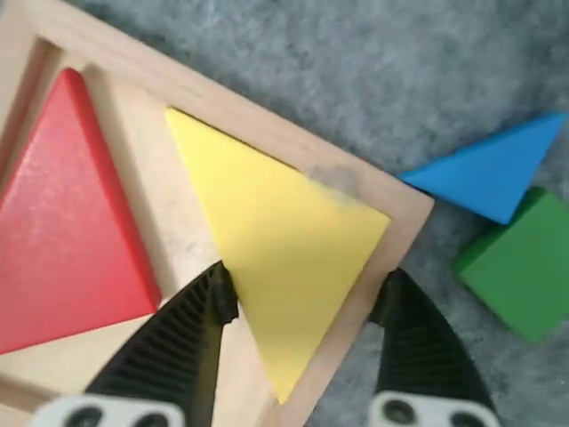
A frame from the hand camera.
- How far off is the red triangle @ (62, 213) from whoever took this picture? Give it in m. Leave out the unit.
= 0.114
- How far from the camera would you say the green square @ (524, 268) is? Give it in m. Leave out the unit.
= 0.121
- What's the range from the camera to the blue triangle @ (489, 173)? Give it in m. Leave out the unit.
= 0.112
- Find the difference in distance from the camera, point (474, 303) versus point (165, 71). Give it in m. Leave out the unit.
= 0.029
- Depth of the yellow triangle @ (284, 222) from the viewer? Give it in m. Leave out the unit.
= 0.116
